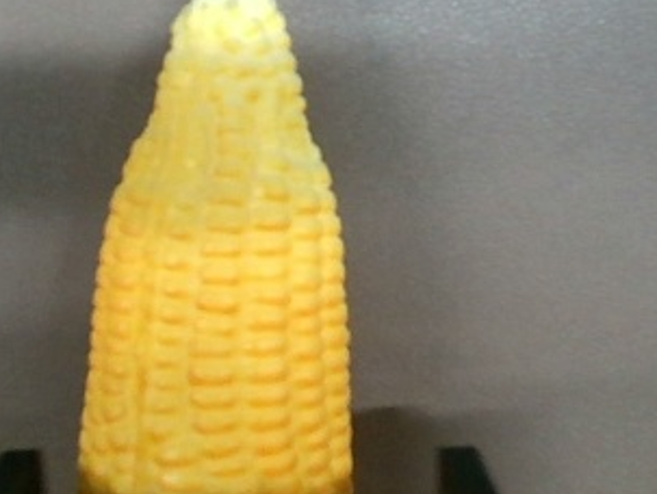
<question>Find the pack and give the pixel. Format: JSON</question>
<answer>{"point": null}</answer>
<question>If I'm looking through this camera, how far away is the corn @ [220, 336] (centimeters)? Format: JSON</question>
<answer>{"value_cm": 12.7}</answer>
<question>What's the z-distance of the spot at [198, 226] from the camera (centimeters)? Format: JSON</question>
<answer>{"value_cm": 12.7}</answer>
